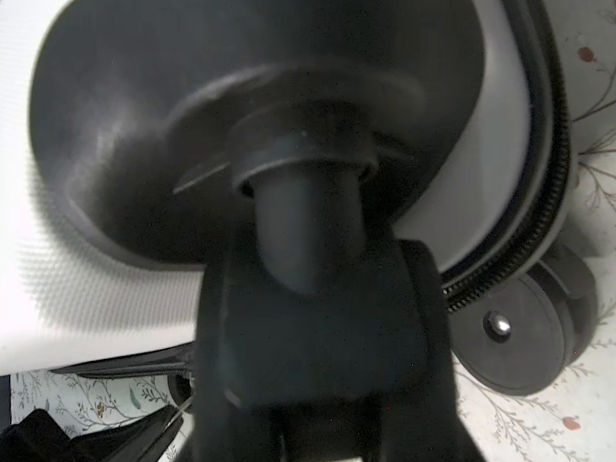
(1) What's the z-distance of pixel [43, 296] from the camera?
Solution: 9.6 centimeters.
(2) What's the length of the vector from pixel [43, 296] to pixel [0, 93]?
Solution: 4.1 centimeters.
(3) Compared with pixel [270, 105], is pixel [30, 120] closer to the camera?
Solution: No.
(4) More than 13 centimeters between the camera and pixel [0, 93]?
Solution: No.
